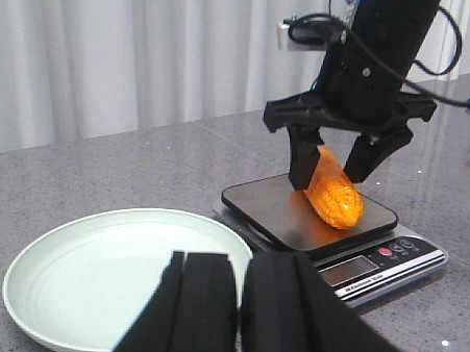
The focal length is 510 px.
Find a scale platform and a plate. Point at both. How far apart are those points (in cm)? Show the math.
Scale platform: pixel (370, 259), depth ~ 45.3 cm
Plate: pixel (82, 280), depth ~ 43.9 cm
Offset across the image ~ 25.0 cm
Depth offset = 45.3 - 43.9 = 1.4 cm
Distance = sqrt(offset across the image**2 + depth offset**2) = sqrt(25.0**2 + 1.4**2) = 25.0 cm
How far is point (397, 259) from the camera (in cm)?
45.4
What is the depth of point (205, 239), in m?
0.486
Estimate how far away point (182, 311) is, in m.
0.090
